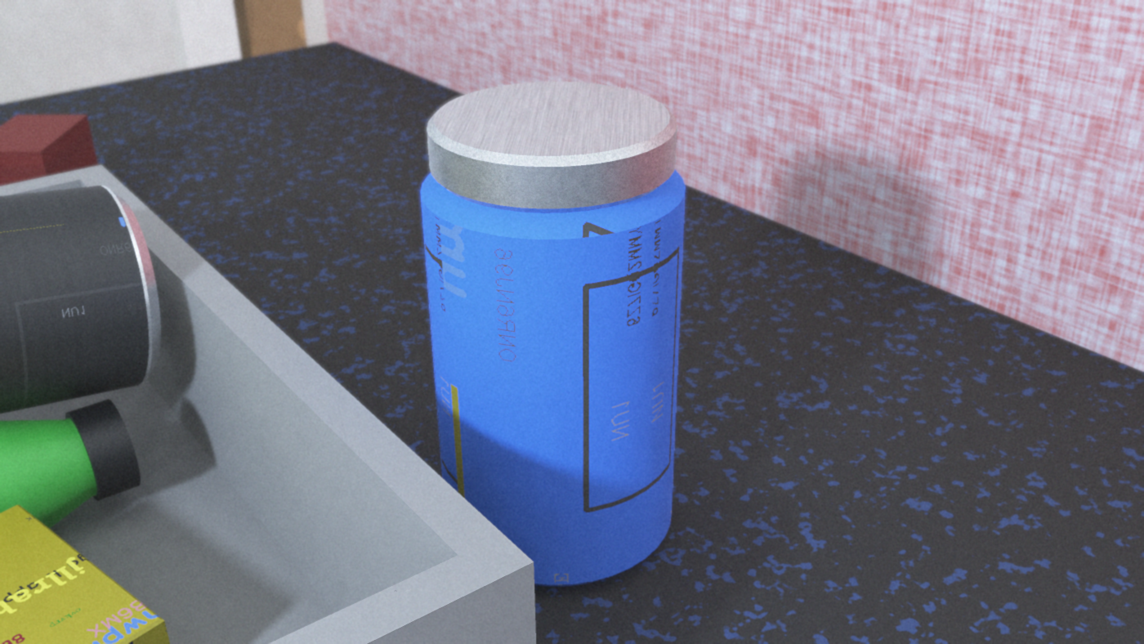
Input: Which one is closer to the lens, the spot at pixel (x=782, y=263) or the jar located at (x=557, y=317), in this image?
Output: The jar located at (x=557, y=317).
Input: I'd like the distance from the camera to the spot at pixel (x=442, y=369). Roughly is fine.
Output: 320 mm.
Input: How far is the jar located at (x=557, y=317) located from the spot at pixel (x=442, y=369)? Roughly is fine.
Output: 46 mm.
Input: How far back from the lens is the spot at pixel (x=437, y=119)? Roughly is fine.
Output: 300 mm.
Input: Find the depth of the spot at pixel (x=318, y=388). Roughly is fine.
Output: 300 mm.
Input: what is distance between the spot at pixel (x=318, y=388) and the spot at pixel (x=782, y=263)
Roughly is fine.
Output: 295 mm.
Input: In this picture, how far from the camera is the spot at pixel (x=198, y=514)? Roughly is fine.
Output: 368 mm.
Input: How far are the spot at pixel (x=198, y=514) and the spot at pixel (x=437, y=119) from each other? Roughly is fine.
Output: 160 mm.
